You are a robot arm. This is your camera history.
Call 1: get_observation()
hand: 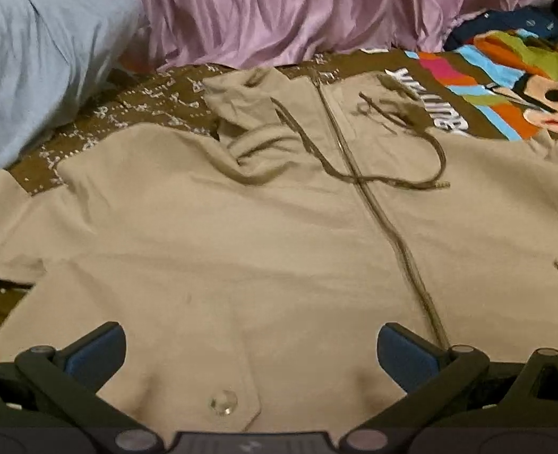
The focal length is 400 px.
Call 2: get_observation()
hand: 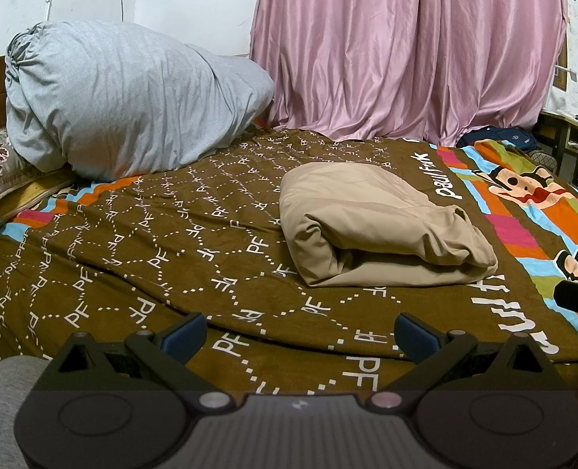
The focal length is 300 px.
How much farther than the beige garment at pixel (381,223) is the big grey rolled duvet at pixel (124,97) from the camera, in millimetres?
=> 283 millimetres
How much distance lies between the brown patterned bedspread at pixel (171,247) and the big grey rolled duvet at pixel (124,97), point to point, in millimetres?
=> 471 millimetres
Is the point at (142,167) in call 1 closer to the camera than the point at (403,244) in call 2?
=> no
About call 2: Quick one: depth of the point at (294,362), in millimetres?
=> 211 millimetres
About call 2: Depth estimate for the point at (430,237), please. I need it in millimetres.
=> 298 millimetres
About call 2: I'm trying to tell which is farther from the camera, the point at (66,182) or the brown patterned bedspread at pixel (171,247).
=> the point at (66,182)
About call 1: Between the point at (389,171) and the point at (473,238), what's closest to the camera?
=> the point at (473,238)
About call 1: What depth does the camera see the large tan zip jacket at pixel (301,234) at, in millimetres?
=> 309 millimetres
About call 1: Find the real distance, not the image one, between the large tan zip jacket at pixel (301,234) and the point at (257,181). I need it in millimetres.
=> 109 millimetres
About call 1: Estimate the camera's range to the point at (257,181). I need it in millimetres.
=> 396 millimetres
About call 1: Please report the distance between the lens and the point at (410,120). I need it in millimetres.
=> 533 millimetres
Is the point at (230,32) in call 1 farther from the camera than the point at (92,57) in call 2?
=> yes
